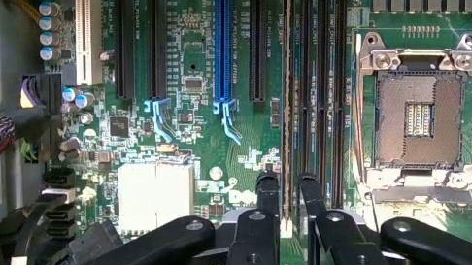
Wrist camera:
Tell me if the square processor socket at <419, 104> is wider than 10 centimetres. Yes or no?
No.
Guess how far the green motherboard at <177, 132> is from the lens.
About 23.8 centimetres.
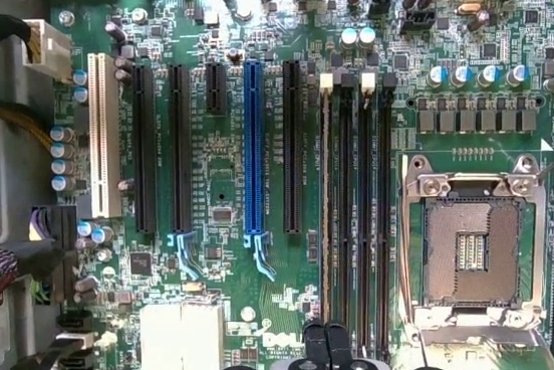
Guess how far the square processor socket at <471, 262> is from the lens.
About 21.1 centimetres.
